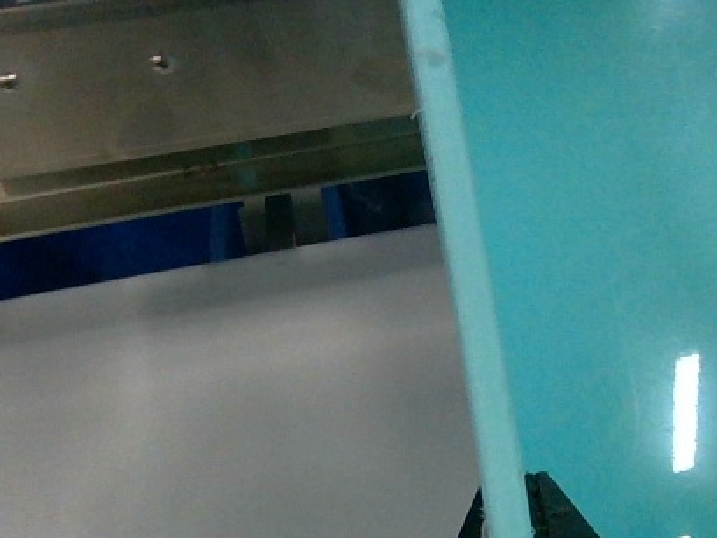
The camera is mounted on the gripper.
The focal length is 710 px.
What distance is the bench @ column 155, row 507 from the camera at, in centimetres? Its depth is about 35.1 centimetres.
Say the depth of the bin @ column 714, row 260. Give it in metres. About 0.178 metres from the camera.
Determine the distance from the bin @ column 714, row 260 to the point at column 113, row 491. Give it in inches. The distance is about 12.0 inches.
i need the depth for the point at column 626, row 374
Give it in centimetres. Somewhere near 17.1 centimetres.
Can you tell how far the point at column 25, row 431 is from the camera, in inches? About 15.3 inches from the camera.
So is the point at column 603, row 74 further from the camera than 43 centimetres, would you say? no
